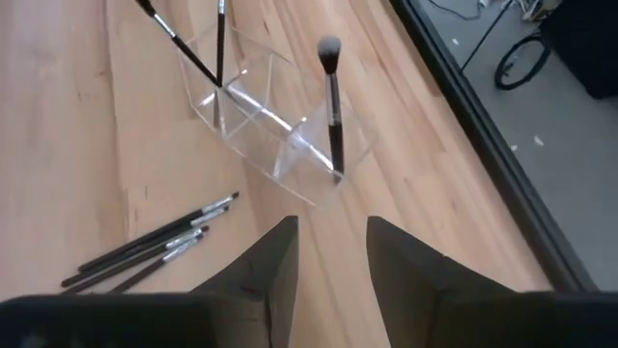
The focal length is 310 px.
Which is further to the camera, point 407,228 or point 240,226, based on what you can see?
point 407,228

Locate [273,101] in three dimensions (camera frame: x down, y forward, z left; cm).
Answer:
(-8.5, 35.6, 3.7)

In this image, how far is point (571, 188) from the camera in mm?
1504

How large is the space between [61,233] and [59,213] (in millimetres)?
19

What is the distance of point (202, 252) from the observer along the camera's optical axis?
27.4cm

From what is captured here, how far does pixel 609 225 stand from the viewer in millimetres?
1454

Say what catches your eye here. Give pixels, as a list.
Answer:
- clear cup [275,130]

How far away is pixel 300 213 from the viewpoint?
1.001 ft

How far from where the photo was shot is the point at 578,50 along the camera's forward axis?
1.82 m

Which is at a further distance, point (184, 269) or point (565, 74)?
point (565, 74)

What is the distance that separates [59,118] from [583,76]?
8.178ft

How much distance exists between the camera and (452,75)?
1.329 ft

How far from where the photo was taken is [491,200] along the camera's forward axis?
0.35m

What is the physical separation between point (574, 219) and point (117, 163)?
6.010 ft

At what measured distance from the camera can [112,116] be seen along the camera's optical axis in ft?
1.03

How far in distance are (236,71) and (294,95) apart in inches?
2.90

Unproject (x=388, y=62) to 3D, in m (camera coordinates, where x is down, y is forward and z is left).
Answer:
(-0.152, 0.416, -0.110)

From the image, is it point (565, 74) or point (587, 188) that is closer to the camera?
point (587, 188)
